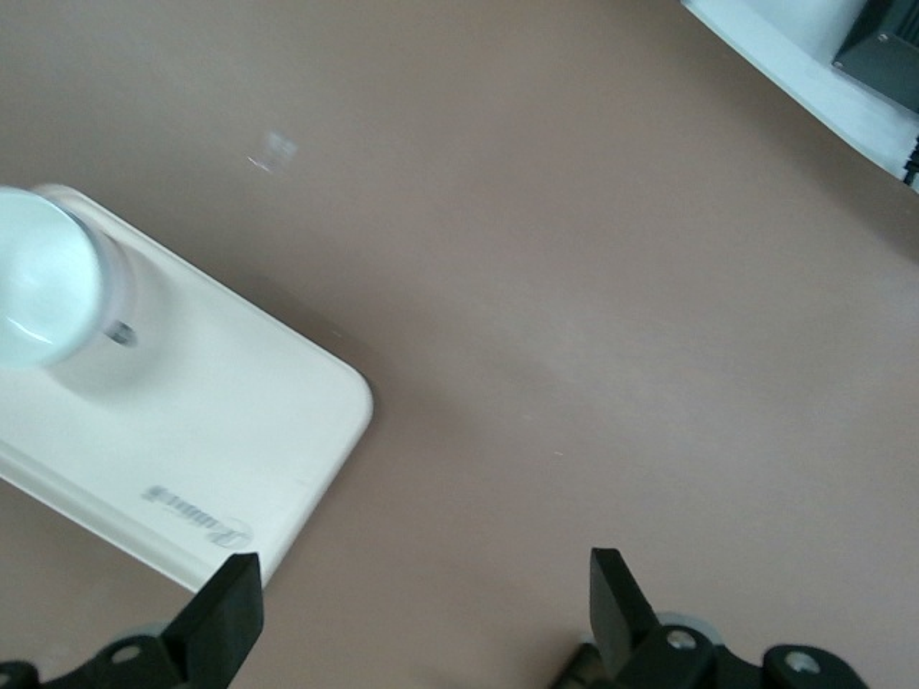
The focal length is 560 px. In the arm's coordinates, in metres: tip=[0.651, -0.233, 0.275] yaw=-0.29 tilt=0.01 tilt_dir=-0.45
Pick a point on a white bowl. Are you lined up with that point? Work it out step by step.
White bowl: pixel (62, 272)
Going straight down, the gripper lands at: (447, 397)
Offset right in the picture ~ -0.282 m
Offset up in the picture ~ 0.104 m
Picture right, in the arm's axes = (cos(yaw), sin(yaw)) = (cos(-0.29), sin(-0.29)) = (0.958, -0.286)
Picture up, in the arm's axes = (-sin(yaw), cos(yaw)) = (0.286, 0.958)
Move = offset right * picture right + offset up * picture up = -0.282 * (0.958, -0.286) + 0.104 * (0.286, 0.958) = (-0.240, 0.180) m
Goal = tip + move = (0.651, -0.233) + (-0.240, 0.180) = (0.411, -0.053) m
Distance to move = sqrt((-0.240)**2 + 0.180**2) = 0.300 m
Lined up (within 0.02 m)? 0.300 >= 0.02, so no
